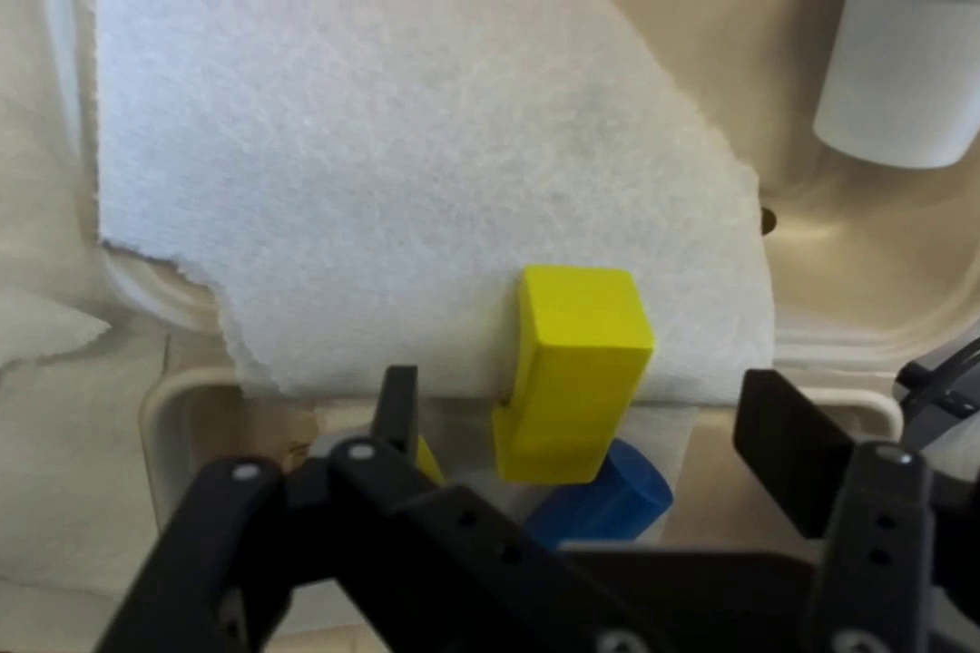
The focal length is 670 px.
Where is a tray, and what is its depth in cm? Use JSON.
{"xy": [874, 290], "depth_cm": 19.9}
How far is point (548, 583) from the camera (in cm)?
7.8
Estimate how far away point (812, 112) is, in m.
0.19
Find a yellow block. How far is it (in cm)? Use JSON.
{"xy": [578, 381], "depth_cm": 16.5}
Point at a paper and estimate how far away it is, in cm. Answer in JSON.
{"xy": [411, 181], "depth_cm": 17.1}
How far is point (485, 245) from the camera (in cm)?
17.7
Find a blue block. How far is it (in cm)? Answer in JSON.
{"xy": [601, 509], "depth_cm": 21.5}
